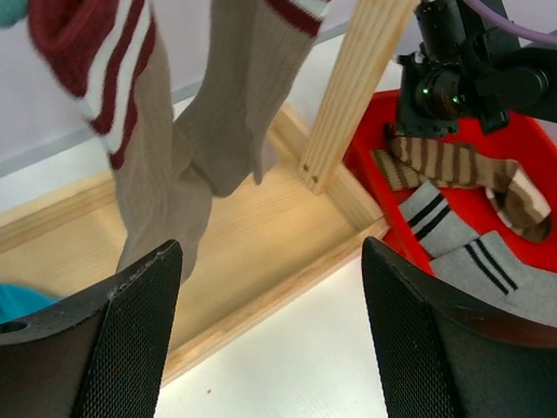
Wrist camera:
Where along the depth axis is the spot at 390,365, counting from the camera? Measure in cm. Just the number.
11.4
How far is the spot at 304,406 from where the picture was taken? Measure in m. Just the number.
0.443
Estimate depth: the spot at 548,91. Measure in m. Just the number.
0.330
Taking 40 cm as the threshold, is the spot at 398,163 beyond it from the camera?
Yep
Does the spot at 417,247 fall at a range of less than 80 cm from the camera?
Yep
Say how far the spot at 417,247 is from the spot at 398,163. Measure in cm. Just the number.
18.1
